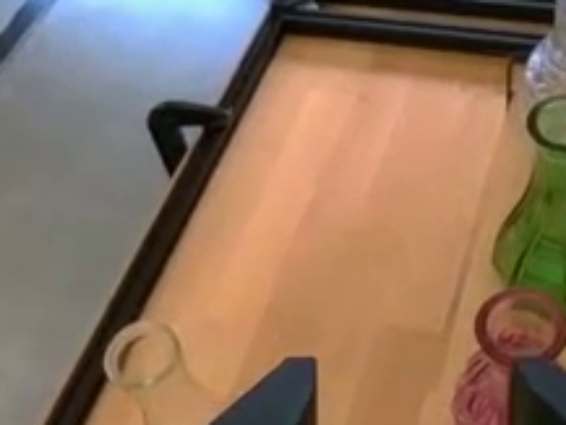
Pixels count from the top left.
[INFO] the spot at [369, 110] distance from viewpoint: 79 cm
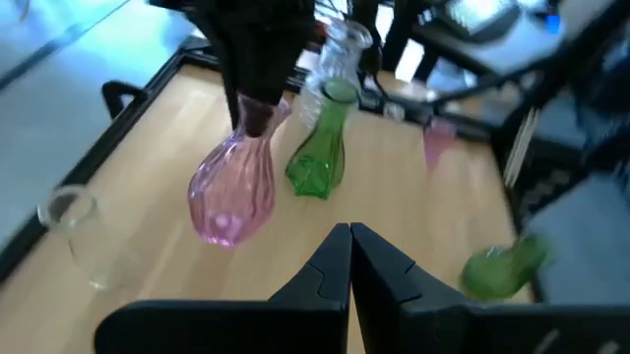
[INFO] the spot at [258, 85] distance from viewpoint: 20 cm
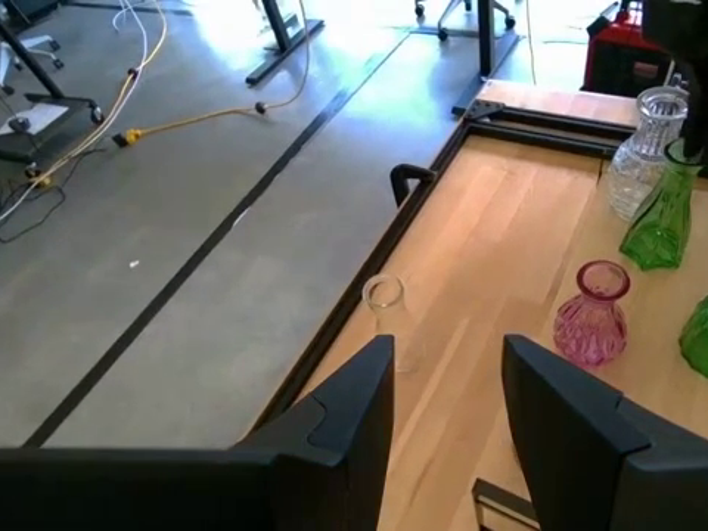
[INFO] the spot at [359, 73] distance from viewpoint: 277 cm
